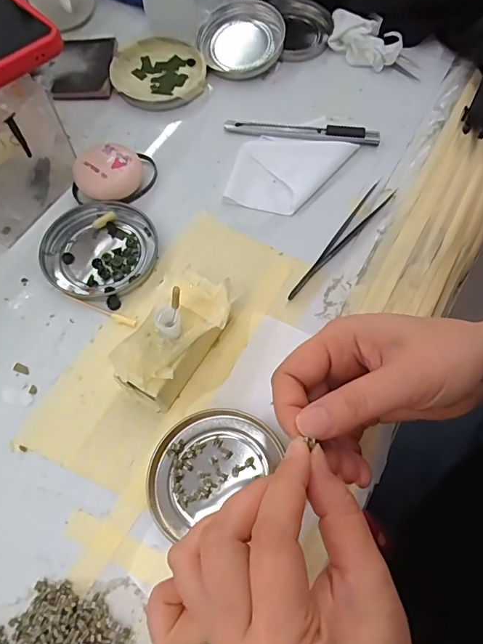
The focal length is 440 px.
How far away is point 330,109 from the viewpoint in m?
0.38

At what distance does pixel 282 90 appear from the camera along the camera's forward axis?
0.39 metres

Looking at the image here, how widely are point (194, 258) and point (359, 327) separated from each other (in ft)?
0.49

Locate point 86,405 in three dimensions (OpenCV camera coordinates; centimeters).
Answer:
(-9.6, 5.3, 27.9)

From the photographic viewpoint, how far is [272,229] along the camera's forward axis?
0.33 meters

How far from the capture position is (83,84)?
0.40 meters

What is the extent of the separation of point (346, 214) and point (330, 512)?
0.23 meters

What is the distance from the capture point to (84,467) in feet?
0.86

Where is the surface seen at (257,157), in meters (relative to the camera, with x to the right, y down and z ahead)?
(0.015, -0.131, 0.358)

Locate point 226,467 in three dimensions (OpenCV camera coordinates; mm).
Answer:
(-8, 87, 256)

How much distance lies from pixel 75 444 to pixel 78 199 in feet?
0.61

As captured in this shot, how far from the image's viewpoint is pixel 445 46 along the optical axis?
409 mm

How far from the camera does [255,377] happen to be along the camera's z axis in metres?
0.27

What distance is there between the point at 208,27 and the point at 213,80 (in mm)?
54

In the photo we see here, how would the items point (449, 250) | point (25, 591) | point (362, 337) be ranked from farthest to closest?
point (449, 250) > point (25, 591) > point (362, 337)

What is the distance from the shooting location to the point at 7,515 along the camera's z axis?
25.6 centimetres

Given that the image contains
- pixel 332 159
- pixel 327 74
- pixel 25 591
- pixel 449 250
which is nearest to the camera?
pixel 25 591

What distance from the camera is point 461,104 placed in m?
0.36

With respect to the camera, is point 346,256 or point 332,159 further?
point 332,159

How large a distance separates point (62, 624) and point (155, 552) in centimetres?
5.3

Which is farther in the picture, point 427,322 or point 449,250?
point 449,250

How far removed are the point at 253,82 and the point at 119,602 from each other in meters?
0.40

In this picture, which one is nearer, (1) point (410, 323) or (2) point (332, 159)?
(1) point (410, 323)
